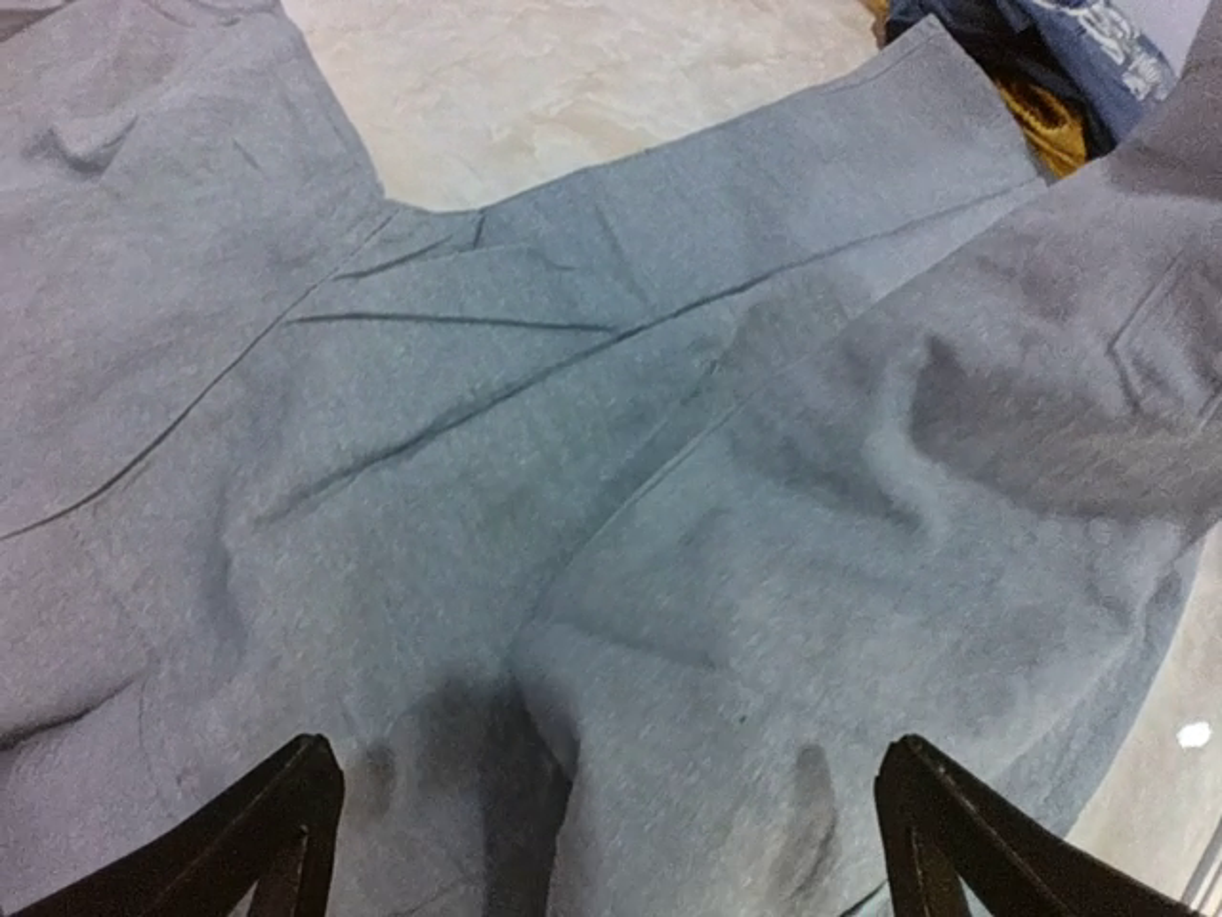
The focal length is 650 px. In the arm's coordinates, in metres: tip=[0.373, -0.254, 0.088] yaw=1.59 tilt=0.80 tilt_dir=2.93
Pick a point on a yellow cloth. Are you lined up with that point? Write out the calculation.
Yellow cloth: pixel (1054, 125)
Spot straight below the gripper: (539, 734)
Error right in the picture ≈ 0.304 m
Error up in the picture ≈ 0.319 m
Picture right, in the arm's axes = (cos(yaw), sin(yaw)) = (cos(1.59), sin(1.59)) = (-0.019, 1.000)
Picture up, in the arm's axes = (-sin(yaw), cos(yaw)) = (-1.000, -0.019)
Move = error right · picture right + error up · picture up = 0.304 · (-0.019, 1.000) + 0.319 · (-1.000, -0.019) = (-0.325, 0.298) m
Goal = tip + move = (0.373, -0.254) + (-0.325, 0.298) = (0.048, 0.044) m
Length of the move = √((-0.325)² + 0.298²) = 0.441 m
Lined up (within 0.02 m)? 0.441 ≥ 0.02, so no
